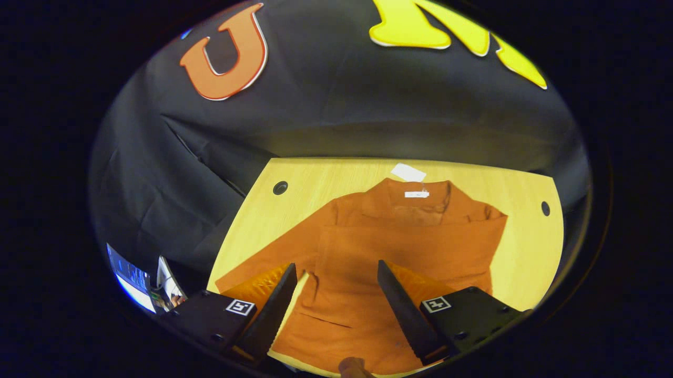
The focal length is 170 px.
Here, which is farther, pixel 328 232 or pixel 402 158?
pixel 402 158

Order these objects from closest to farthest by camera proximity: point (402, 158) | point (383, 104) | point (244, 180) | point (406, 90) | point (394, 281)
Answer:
point (394, 281)
point (406, 90)
point (383, 104)
point (402, 158)
point (244, 180)

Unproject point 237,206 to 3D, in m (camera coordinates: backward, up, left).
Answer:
(-0.651, -0.064, 0.444)

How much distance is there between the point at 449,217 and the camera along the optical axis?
1.006 ft

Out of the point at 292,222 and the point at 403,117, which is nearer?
the point at 403,117

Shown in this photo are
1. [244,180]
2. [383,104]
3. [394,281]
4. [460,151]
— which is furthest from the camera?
[244,180]

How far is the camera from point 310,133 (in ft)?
1.320

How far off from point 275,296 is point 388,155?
0.451 meters

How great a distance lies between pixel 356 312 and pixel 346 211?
0.254m

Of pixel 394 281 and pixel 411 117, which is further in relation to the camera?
pixel 411 117

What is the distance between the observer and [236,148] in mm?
525

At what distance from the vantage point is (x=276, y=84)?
24.7cm

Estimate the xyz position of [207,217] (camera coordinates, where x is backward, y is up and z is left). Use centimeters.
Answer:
(-62.9, -13.0, 62.8)

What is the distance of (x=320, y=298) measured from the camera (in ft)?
0.910

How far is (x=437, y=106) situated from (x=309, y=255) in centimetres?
43.2

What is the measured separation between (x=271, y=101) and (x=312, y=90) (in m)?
0.098

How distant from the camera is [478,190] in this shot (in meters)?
0.326

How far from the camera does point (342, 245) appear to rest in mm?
335

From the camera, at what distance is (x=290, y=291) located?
0.113 m

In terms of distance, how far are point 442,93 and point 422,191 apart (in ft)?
0.845

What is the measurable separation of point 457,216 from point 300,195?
1.355 ft

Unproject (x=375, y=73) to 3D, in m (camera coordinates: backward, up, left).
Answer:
(-0.204, 0.222, -0.061)

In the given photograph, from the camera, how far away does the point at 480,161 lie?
342 mm
